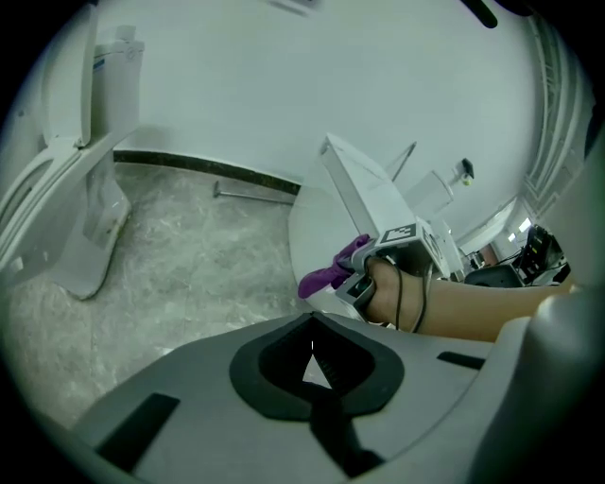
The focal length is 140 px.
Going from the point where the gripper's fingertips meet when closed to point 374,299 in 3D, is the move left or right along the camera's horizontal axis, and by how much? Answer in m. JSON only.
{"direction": "right", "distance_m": 0.082}

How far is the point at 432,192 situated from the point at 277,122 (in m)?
1.03

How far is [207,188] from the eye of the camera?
0.72 metres

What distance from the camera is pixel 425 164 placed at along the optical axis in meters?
0.95

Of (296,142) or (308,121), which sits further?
(296,142)

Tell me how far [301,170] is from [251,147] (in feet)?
1.15

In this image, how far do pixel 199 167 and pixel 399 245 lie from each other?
1094 millimetres

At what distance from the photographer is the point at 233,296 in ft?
1.73

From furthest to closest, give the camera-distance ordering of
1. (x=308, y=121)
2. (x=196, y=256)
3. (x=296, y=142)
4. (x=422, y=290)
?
(x=296, y=142)
(x=308, y=121)
(x=196, y=256)
(x=422, y=290)

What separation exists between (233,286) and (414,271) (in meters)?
0.61

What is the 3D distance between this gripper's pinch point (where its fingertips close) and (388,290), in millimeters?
111

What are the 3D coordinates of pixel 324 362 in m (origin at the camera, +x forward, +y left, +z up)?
(0.087, -0.013, -0.089)

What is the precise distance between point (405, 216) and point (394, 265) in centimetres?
42.7

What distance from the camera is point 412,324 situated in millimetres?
131

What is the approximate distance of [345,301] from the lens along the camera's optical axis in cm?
18.8

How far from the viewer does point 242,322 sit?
488 millimetres

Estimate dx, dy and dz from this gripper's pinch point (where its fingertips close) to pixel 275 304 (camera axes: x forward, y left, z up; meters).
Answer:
(0.481, 0.147, -0.219)

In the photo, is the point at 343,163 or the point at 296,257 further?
the point at 296,257

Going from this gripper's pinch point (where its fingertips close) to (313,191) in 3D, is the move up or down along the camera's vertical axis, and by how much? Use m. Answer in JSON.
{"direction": "up", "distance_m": 0.275}

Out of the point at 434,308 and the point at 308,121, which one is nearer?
the point at 434,308

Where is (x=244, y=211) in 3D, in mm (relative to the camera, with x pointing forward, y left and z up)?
(773, 361, 181)

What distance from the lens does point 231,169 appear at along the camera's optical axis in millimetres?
802

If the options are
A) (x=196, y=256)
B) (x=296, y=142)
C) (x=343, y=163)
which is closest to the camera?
(x=343, y=163)

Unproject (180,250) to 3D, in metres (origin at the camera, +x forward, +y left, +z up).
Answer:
(0.499, 0.548, -0.032)

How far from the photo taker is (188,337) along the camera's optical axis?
14.30 inches

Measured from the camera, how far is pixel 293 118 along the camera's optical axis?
624 millimetres

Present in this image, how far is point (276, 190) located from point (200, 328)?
3.111 feet
